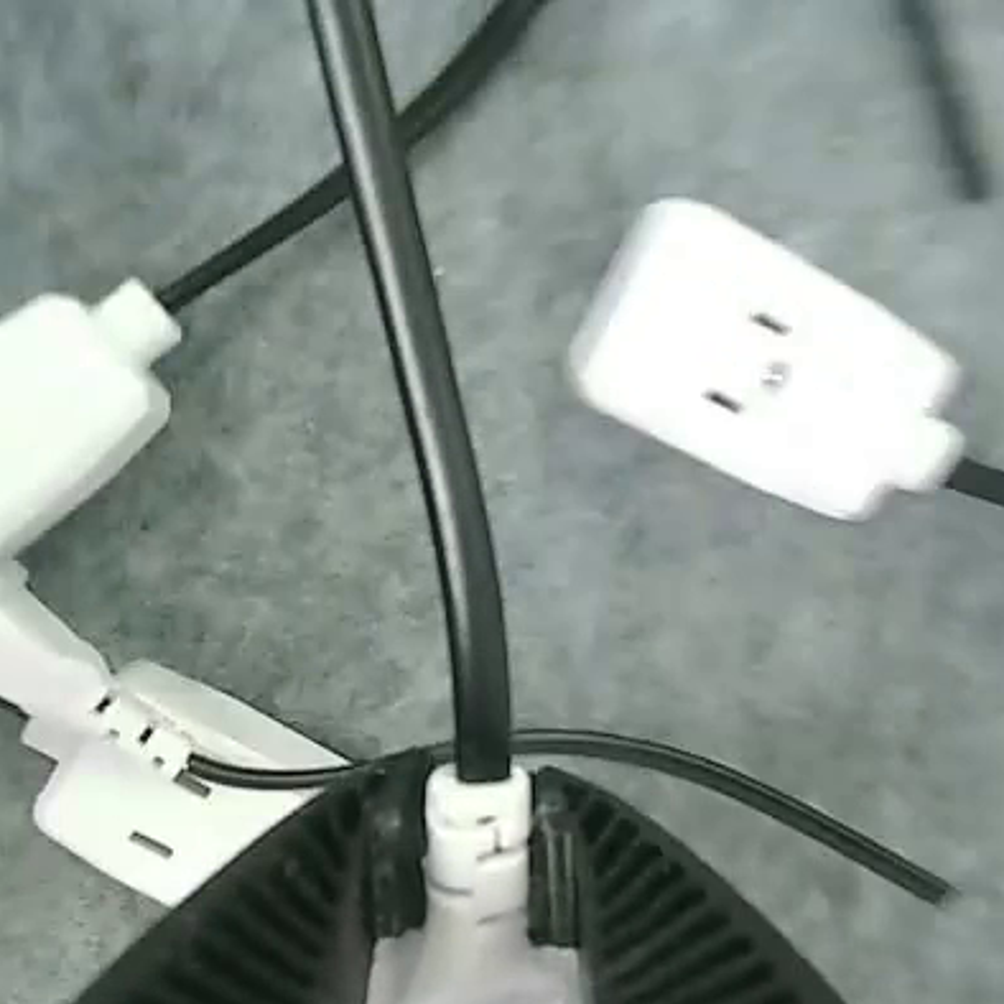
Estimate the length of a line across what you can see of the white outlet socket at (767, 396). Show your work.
True span ~ 3.0 cm
Edges: (729, 473), (827, 277)
Span in the image = sqrt((827 - 729)**2 + (473 - 277)**2) = 219 px
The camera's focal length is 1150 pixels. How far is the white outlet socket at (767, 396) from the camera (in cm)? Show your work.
Depth = focal length * true span / span in the image = 1150 * 3.0 / 219 = 15.8 cm
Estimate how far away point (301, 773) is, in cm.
17.7
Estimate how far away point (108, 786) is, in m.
0.17
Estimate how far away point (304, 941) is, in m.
0.10
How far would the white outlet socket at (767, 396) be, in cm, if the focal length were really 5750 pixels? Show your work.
Depth = focal length * true span / span in the image = 5750 * 3.0 / 219 = 78.8 cm
